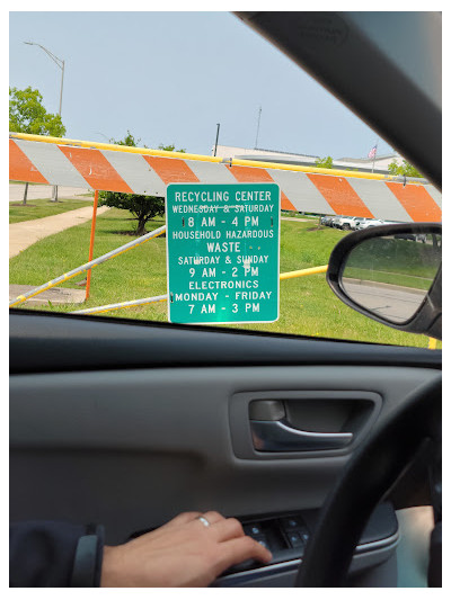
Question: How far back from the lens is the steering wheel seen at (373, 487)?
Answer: 93.5 centimeters

